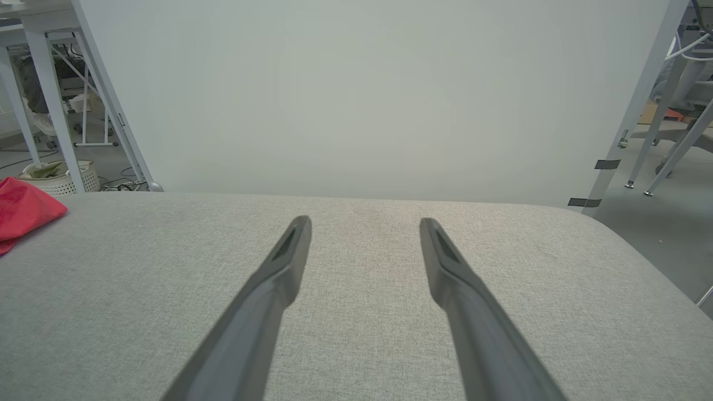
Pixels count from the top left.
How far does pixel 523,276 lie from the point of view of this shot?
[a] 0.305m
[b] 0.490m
[a] 0.305m
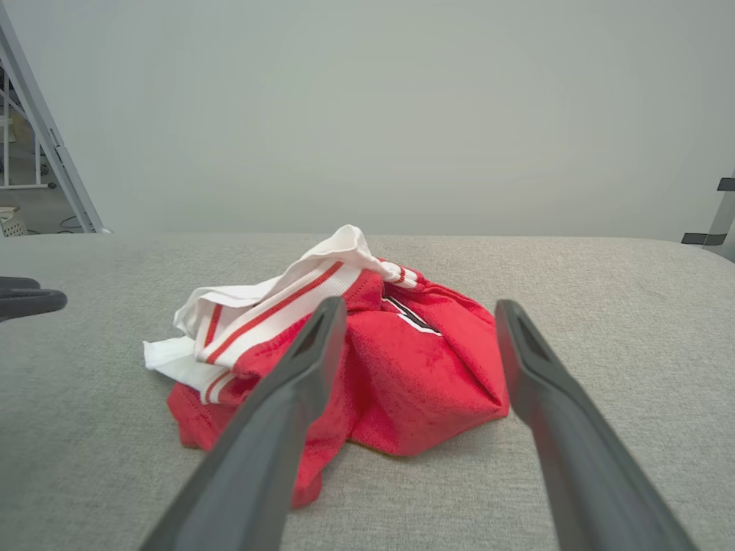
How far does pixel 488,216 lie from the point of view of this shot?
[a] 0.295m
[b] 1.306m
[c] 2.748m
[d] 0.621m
[d] 0.621m
